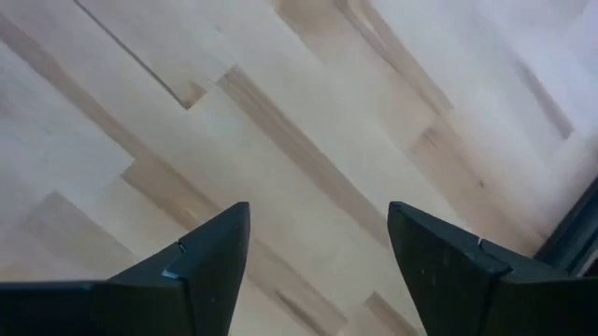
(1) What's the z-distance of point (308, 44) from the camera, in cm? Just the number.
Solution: 20.8
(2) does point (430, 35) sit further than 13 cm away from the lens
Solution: Yes
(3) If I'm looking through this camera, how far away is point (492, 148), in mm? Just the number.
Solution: 244
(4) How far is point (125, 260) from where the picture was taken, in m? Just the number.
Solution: 0.188
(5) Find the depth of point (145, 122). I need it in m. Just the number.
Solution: 0.187
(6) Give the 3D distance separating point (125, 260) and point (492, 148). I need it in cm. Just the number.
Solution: 28.1
